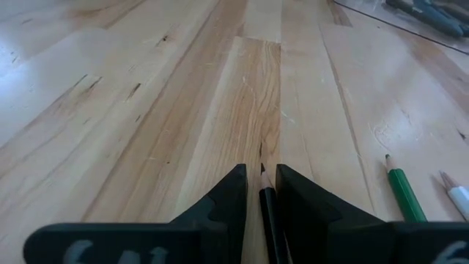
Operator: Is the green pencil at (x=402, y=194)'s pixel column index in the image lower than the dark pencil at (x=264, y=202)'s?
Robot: no
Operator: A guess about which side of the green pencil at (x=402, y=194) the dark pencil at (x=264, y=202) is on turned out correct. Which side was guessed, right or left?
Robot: left
